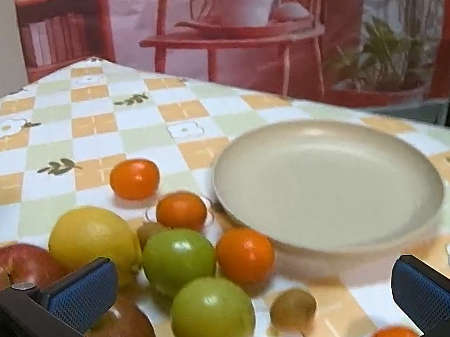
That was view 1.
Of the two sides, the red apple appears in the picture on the left.
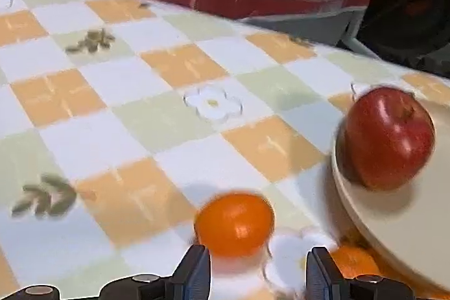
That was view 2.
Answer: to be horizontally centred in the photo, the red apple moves left.
